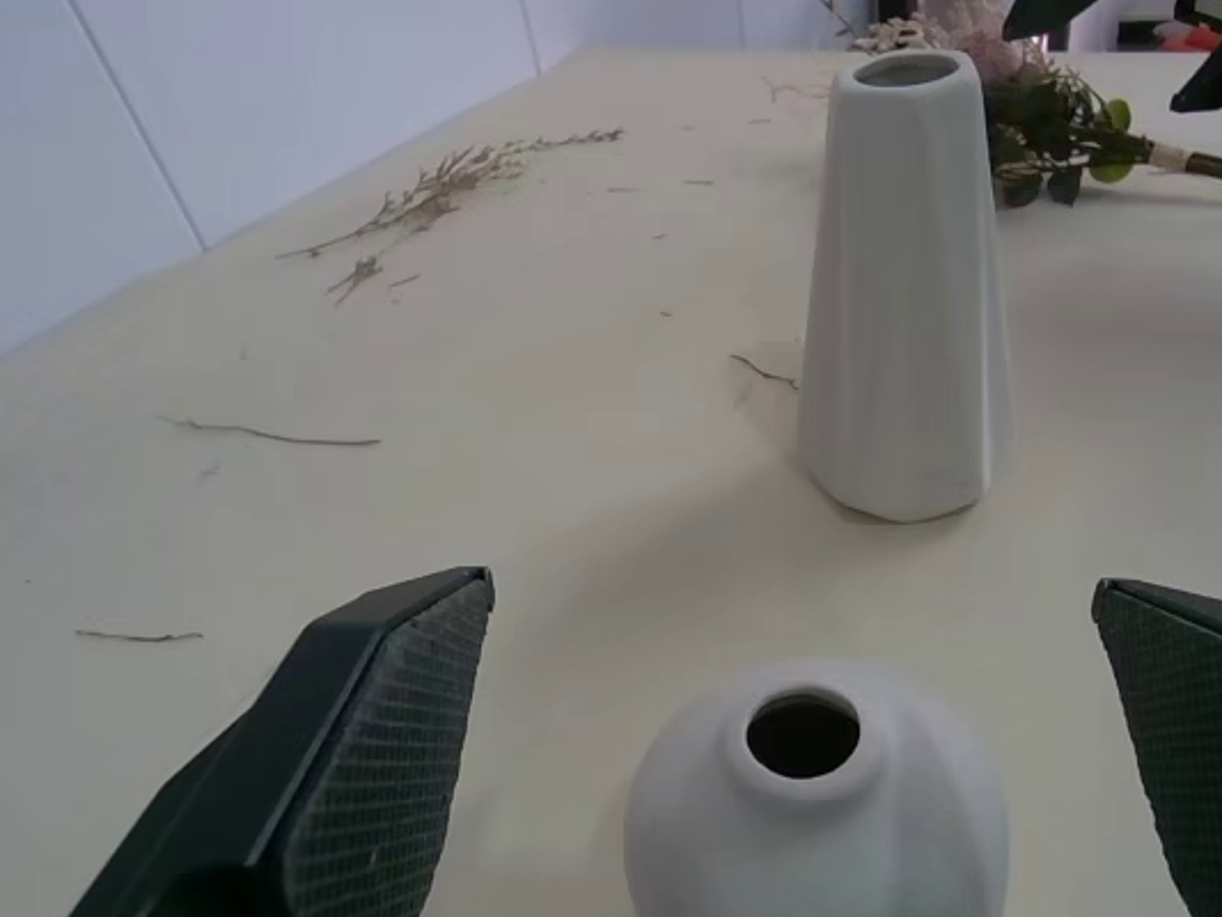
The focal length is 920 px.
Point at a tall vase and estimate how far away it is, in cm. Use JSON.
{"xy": [902, 280], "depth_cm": 26.5}
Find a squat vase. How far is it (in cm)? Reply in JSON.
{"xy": [812, 899], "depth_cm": 12.4}
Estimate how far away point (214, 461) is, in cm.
40.4
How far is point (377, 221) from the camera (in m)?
0.627
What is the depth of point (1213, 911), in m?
0.080
